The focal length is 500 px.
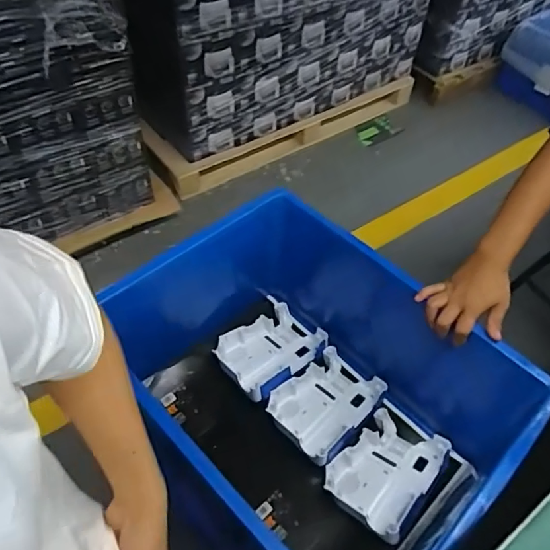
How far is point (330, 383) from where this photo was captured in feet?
3.166

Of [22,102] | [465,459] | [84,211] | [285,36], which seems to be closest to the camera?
[465,459]

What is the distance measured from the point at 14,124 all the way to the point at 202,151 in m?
0.698

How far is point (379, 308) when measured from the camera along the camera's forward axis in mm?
1029

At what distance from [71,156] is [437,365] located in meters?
0.995

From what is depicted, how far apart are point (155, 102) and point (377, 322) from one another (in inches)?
36.79

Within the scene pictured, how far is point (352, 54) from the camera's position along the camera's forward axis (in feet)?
6.170

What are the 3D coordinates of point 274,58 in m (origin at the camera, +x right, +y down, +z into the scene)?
(-0.001, -0.715, 1.649)

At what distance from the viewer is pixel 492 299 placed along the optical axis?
706 millimetres

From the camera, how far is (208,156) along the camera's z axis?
174.7cm

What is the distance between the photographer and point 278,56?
1658 millimetres

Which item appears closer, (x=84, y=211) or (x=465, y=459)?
(x=465, y=459)

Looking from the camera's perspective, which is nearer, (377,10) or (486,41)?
(377,10)

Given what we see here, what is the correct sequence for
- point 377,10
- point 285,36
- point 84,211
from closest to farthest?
point 84,211
point 285,36
point 377,10

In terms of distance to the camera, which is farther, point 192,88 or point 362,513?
point 192,88

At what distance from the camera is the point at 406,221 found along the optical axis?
1.792 metres

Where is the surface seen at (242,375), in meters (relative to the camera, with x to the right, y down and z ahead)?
(-0.062, 0.192, 0.951)

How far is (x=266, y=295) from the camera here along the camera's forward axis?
1.097 m

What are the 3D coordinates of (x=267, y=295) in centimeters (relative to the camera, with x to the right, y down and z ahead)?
(-1.7, 4.4, 109.7)

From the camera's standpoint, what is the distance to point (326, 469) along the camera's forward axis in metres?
0.842

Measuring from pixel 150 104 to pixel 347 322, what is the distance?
0.886 m

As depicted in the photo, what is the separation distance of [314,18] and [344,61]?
27.3 cm

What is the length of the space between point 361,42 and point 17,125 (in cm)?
129.4
